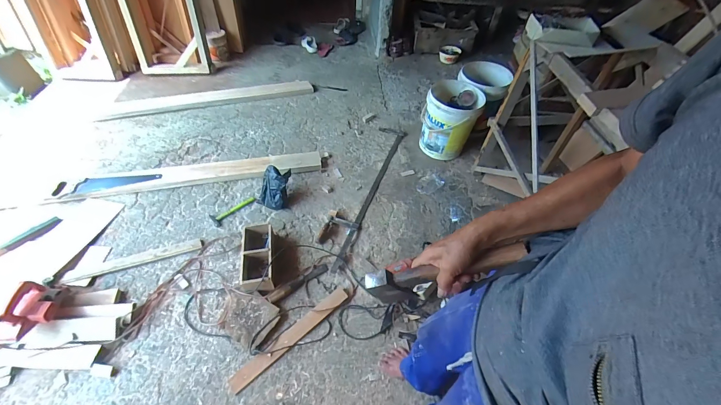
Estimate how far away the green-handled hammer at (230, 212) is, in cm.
163.7
